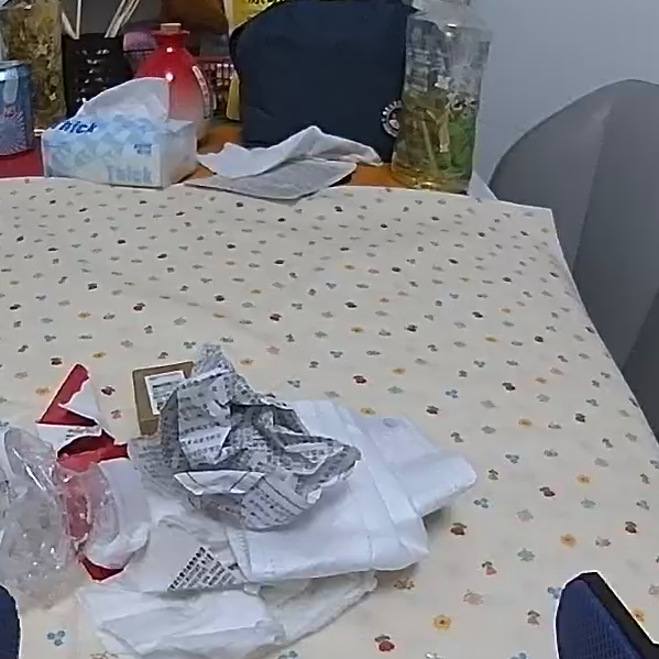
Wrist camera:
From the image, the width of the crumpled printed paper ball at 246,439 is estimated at 63 mm.
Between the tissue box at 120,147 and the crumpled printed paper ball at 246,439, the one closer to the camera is the crumpled printed paper ball.
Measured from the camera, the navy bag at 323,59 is 682 mm away.
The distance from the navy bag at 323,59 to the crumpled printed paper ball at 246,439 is 590 mm.
